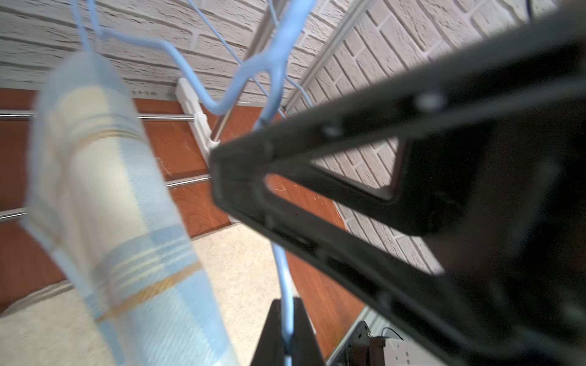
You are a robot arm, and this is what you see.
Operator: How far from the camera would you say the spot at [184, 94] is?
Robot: About 530 mm.
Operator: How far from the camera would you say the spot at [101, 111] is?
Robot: About 175 mm.
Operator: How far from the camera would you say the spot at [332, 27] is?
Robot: About 633 mm.
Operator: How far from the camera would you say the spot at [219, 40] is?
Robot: About 502 mm.
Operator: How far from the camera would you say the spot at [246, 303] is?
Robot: About 419 mm.
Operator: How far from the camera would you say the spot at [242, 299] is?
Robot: About 416 mm.
